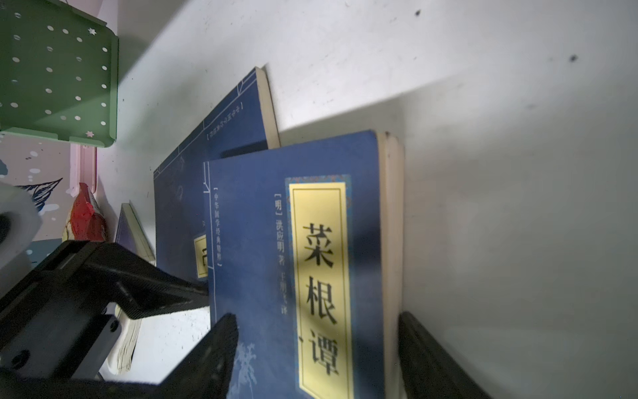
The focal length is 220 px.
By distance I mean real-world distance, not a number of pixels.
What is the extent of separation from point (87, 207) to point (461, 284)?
575 mm

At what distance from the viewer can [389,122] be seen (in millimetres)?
101

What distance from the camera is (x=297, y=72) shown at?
0.133 metres

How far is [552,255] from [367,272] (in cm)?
5.8

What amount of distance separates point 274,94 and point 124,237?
0.314 m

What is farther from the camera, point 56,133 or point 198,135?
point 56,133

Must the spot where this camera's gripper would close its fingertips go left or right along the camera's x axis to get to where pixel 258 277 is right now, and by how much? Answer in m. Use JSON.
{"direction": "left", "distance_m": 0.033}

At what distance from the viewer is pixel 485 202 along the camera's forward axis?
0.266ft

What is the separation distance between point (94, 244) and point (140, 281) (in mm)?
42

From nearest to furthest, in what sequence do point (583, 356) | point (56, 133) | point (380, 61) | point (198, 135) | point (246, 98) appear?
point (583, 356), point (380, 61), point (246, 98), point (198, 135), point (56, 133)

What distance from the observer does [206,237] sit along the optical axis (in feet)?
0.520

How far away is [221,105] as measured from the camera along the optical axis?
16.5cm

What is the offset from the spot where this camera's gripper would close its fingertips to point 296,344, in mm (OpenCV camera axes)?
(-10, 14, 9)

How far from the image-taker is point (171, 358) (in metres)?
0.236

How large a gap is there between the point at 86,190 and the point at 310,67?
1.812 feet

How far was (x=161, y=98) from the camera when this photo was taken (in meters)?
0.263

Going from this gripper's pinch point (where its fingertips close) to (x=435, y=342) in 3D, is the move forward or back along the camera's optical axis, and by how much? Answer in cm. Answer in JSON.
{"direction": "back", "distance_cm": 1.9}

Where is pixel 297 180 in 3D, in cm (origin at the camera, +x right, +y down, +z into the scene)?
(-0.9, -0.7, 10.1)

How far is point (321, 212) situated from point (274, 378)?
0.288ft

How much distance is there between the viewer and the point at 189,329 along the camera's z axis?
0.214 meters

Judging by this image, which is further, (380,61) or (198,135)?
(198,135)

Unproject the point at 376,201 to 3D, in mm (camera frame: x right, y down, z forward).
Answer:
(20, 1, 77)

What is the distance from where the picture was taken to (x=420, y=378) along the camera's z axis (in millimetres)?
77

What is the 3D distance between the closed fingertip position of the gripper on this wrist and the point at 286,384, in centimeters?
4.1

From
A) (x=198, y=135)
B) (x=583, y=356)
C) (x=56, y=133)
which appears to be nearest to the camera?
(x=583, y=356)

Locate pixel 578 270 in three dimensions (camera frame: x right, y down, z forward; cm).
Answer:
(7.9, 2.1, 6.8)
